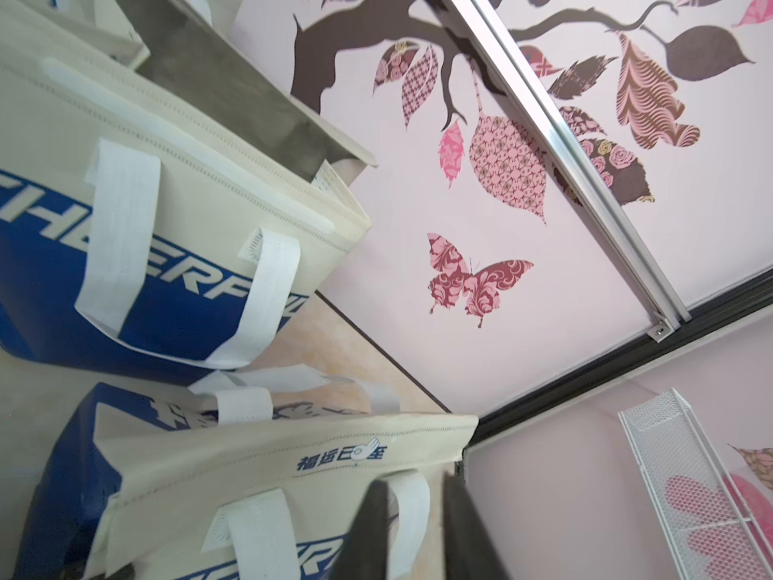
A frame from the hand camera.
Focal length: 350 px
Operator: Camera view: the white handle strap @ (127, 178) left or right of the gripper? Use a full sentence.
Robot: With the gripper as reference, the white handle strap @ (127, 178) sits to the left.
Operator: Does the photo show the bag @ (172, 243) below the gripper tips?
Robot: No.
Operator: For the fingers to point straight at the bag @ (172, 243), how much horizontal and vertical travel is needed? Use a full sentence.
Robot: To center the bag @ (172, 243) on the tool axis, the gripper moves 6.3 inches to the left and 0.6 inches up.
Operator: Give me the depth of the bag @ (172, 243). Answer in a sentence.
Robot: The camera's distance to the bag @ (172, 243) comes out to 9.1 inches.
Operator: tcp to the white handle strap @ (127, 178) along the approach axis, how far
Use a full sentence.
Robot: Along the gripper's pointing direction, the white handle strap @ (127, 178) lies ahead of the fingertips by 5.1 inches.
